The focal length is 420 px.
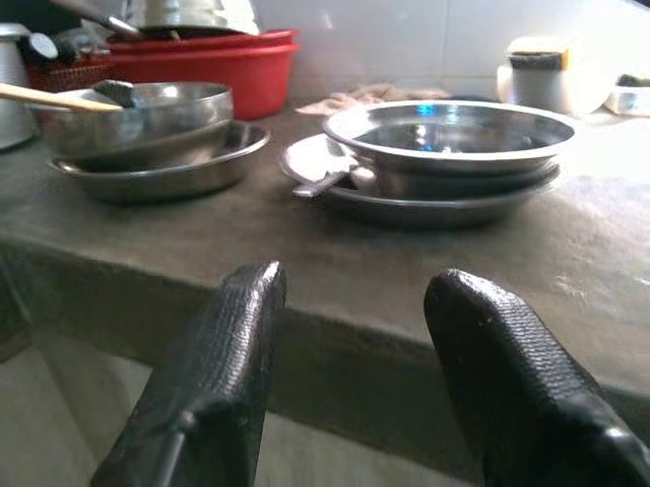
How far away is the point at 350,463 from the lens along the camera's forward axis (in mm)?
255

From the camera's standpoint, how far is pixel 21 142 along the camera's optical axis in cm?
49.6

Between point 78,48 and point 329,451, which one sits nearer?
point 329,451

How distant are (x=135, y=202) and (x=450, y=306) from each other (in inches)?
10.60

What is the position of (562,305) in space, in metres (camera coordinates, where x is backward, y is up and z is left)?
(-0.176, -0.027, -0.100)

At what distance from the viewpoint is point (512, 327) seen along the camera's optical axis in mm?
68

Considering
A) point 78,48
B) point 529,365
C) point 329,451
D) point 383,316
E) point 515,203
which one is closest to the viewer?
point 529,365

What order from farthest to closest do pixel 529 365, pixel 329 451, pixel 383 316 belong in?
pixel 329 451 → pixel 383 316 → pixel 529 365

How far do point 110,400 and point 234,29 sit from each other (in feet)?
1.48

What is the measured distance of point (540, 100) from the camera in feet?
1.66

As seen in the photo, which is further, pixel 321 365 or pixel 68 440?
pixel 68 440

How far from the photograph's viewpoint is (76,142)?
0.921 feet

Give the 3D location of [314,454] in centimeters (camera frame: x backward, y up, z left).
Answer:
(-26.9, -13.8, 0.9)

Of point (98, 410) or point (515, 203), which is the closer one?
point (515, 203)

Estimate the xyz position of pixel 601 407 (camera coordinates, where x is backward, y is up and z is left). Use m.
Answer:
(-0.056, -0.022, -0.037)

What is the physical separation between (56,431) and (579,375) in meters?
0.41

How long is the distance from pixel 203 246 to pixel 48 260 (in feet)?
0.33

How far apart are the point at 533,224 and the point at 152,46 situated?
466 millimetres

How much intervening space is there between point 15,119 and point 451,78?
0.59 metres

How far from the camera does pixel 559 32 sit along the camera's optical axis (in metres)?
0.56

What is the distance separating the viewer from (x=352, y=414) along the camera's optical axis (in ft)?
0.64

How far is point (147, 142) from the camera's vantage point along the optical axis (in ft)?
0.95

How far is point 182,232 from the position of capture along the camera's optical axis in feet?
0.84
